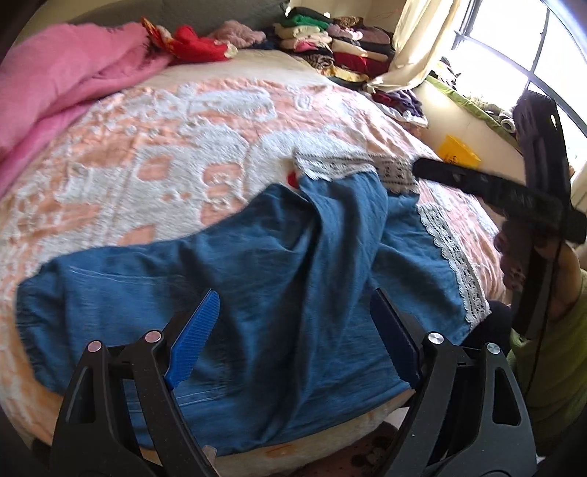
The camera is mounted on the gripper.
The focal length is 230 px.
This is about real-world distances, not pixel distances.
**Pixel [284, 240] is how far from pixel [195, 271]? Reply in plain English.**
I'd say 8.2 cm.

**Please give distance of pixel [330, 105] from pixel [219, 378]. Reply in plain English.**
About 62.0 cm.

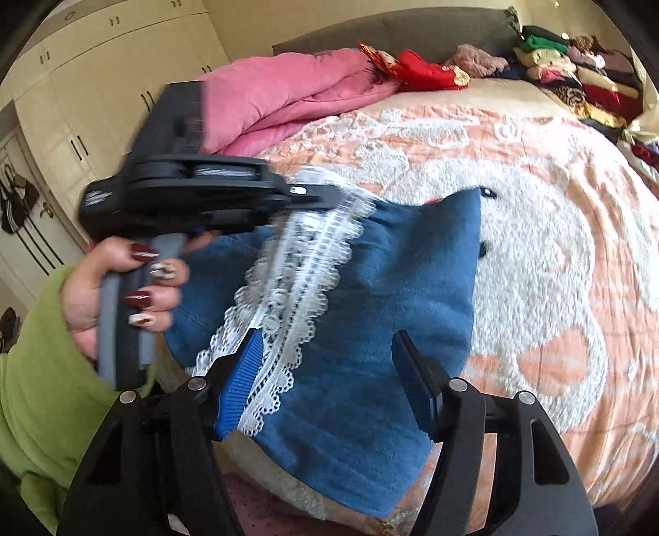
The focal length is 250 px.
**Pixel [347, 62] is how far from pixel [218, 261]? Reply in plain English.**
I'd say 96.9 cm.

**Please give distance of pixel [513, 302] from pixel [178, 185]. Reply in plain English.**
About 22.2 cm.

